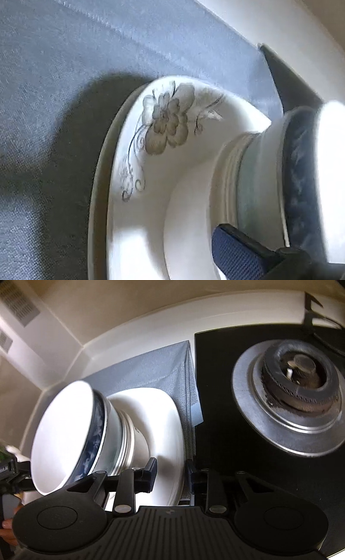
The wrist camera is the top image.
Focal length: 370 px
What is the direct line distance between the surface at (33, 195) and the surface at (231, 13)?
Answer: 32.2 cm
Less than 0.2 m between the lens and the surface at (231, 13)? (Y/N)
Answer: N
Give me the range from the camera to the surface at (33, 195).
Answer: 17.3 cm
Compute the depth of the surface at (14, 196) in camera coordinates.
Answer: 16.6 cm
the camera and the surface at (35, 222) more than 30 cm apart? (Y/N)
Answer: N
